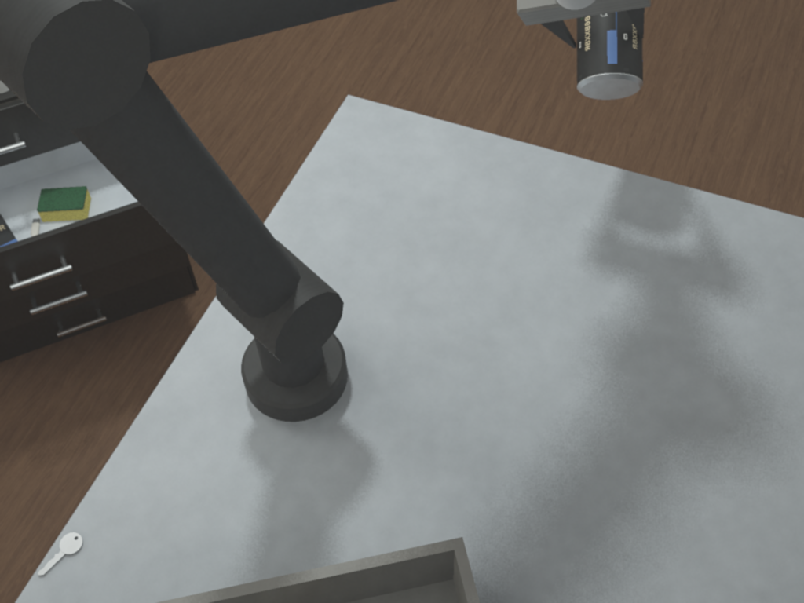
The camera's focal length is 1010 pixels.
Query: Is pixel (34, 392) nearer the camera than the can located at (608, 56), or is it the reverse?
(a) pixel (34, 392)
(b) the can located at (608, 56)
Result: b
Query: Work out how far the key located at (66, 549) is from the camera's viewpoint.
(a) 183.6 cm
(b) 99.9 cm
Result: b
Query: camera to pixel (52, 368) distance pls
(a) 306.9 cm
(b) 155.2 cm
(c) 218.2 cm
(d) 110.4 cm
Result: c
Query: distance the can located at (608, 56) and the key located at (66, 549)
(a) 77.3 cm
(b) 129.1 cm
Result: a
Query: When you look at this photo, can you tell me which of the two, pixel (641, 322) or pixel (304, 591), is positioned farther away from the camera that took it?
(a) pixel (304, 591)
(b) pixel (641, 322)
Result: b
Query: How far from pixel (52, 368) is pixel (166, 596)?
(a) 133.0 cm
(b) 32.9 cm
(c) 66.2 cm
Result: a
